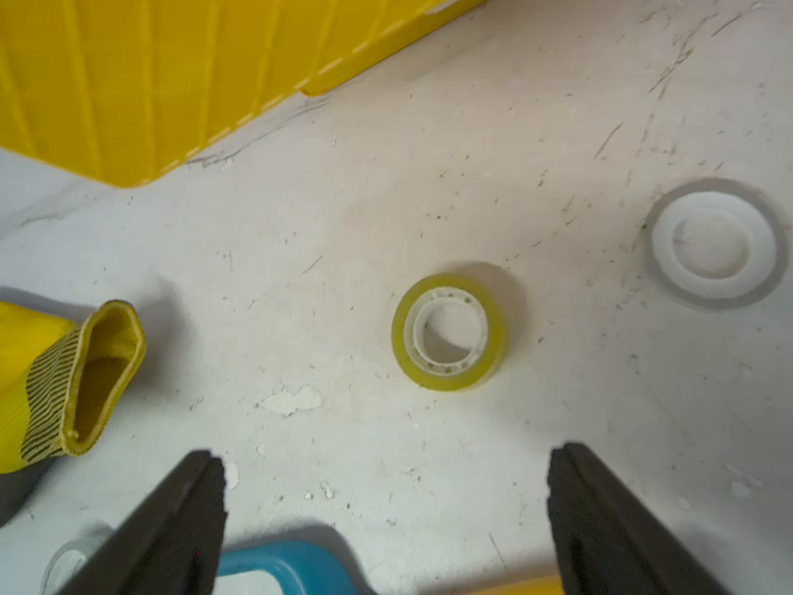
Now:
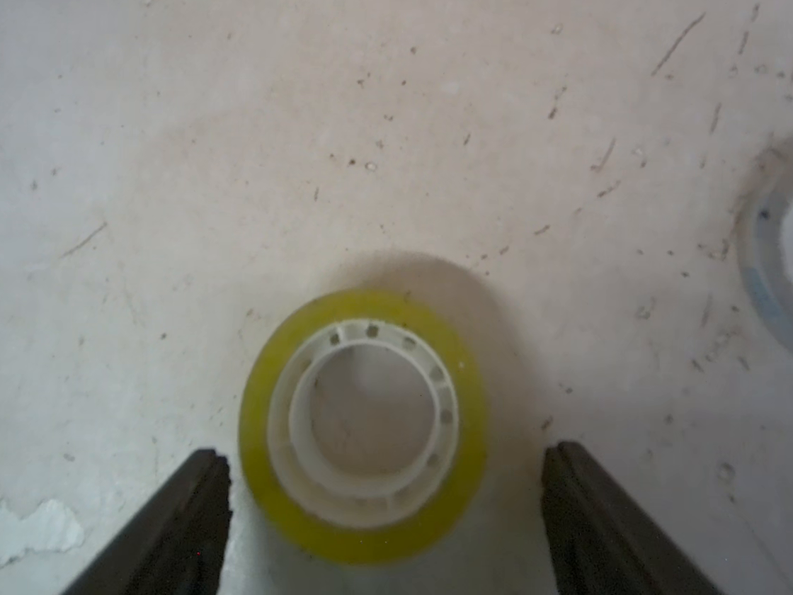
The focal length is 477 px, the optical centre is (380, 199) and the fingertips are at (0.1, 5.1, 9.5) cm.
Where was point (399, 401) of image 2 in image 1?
[465, 328]
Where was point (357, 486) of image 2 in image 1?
[445, 363]
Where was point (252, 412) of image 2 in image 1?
[396, 331]
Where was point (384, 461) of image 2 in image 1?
[457, 354]
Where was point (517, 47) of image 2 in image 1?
[521, 150]
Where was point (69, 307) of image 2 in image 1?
[307, 298]
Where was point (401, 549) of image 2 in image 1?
[463, 382]
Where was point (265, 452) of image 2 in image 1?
[403, 347]
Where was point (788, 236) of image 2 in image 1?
[656, 236]
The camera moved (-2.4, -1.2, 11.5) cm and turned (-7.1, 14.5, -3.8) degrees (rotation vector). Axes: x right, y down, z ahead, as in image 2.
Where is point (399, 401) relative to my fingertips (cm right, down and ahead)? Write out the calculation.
In image 1: (465, 328)
Lens distortion: small
With the camera's turn undone = (465, 328) rotated by (7.1, -14.5, 3.8) degrees = (336, 266)
Shift in y = 266 - 401 = -135 px
Pixels from centre = 266 - 199 = 67 px
Depth = (focal length × move down - pixels from centre × move ahead) / shift = (477 × (-1.2) - 67 × 11.5) / (-135) = (-572.4 - 770.5) / (-135) = -1342.9 / (-135) = 9.9 cm
Right of the camera ≈ 0.4 cm
Down from the camera ≈ 3.9 cm
Offset = (right, down, depth) - fingertips = (0.4, 3.9, 9.9) - (0.1, 5.1, 9.5) = (0.3, -1.2, 0.4) cm
Between the fingers? maybe
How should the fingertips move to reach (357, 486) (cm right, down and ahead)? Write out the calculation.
In image 1: (445, 363)
Lens distortion: small
With the camera's turn undone = (445, 363) rotated by (7.1, -14.5, 3.8) degrees = (315, 299)
Shift in y = 299 - 486 = -187 px
Pixels from centre = 299 - 199 = 100 px
Depth = (focal length × move down - pixels from centre × move ahead) / shift = (477 × (-1.2) - 100 × 11.5) / (-187) = (-572.4 - 1150) / (-187) = -1722.4 / (-187) = 9.2 cm
Right of the camera ≈ -0.4 cm
Down from the camera ≈ 5.2 cm
Offset = (right, down, depth) - fingertips = (-0.4, 5.2, 9.2) - (0.1, 5.1, 9.5) = (-0.5, 0.1, -0.3) cm
Between the fingers? yes
